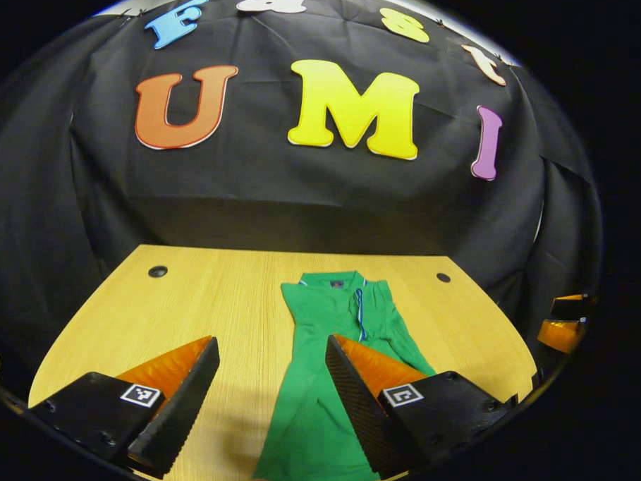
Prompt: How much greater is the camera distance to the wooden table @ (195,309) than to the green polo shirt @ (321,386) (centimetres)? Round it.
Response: 11 centimeters

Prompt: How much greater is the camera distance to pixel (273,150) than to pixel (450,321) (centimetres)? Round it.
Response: 9 centimeters

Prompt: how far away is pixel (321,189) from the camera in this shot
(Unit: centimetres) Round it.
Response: 58 centimeters

